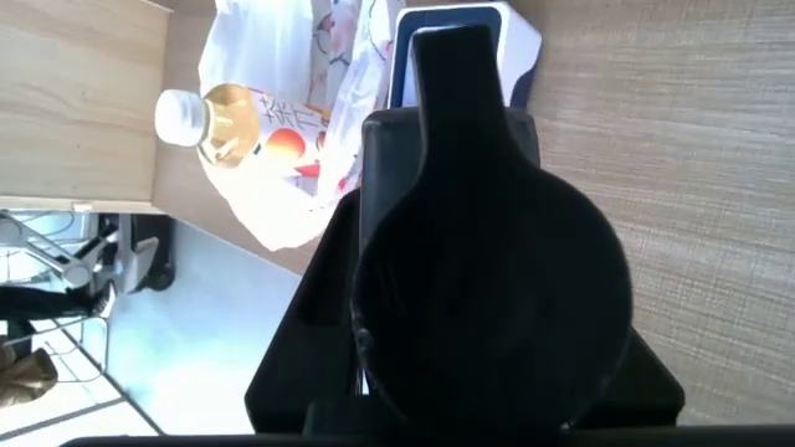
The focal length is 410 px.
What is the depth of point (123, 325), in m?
2.403
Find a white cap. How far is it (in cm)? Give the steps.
Location: (180, 113)
Edge pixels: (181, 91), (181, 145)
Size in the image = 145 − 91 = 54 px
Actual size ≈ 4.0 cm
Depth = focal length × actual size ÷ size in the image = 410 × 4.0 ÷ 54 = 30.4 cm
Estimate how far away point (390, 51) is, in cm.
34.6
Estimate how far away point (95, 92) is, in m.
0.607
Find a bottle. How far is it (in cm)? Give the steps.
Location: (246, 128)
Edge pixels: (156, 112), (322, 142)
Size in the image = √((322 − 156)² + (142 − 112)²) = 169 px
Actual size ≈ 13.0 cm
Depth = focal length × actual size ÷ size in the image = 410 × 13.0 ÷ 169 = 31.5 cm
